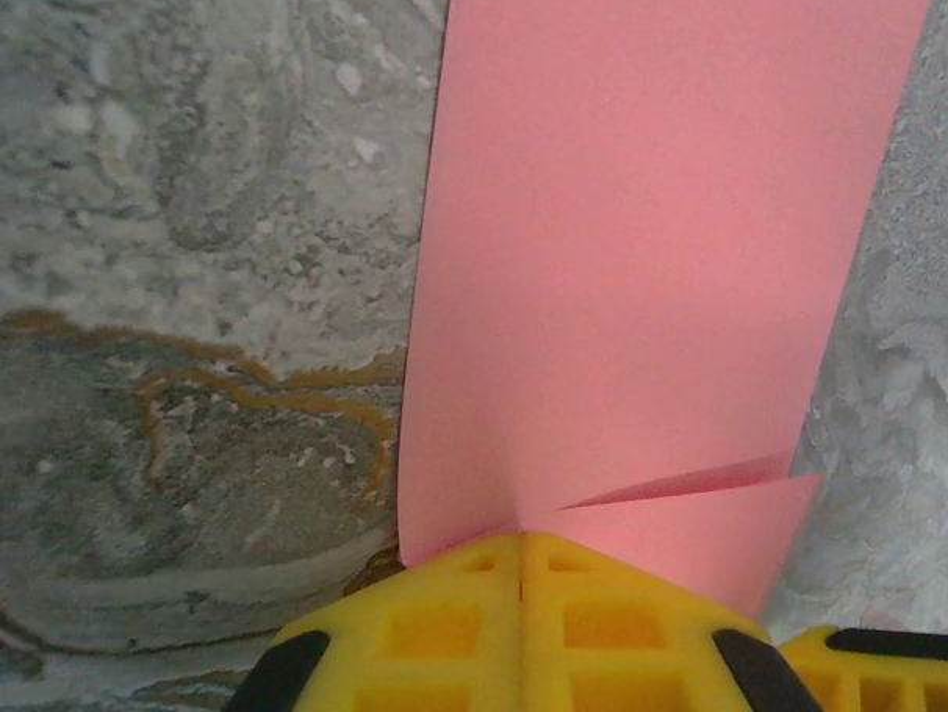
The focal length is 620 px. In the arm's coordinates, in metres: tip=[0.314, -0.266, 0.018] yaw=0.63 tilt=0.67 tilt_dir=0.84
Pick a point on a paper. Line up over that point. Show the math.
Paper: at (657, 243)
Spot straight below the gripper: (507, 560)
Offset right in the picture ≈ 0.026 m
Offset up in the picture ≈ 0.046 m
Picture right, in the arm's axes = (cos(yaw), sin(yaw)) = (cos(0.63), sin(0.63)) = (0.808, 0.589)
Picture up, in the arm's axes = (-sin(yaw), cos(yaw)) = (-0.589, 0.808)
Move = offset right × picture right + offset up × picture up = 0.026 × (0.808, 0.589) + 0.046 × (-0.589, 0.808) = (-0.006, 0.052) m
Goal = tip + move = (0.314, -0.266) + (-0.006, 0.052) = (0.308, -0.214) m
Distance to move = √((-0.006)² + 0.052²) = 0.052 m
Lined up already (within 0.02 m)? 0.052 ≥ 0.02, so no
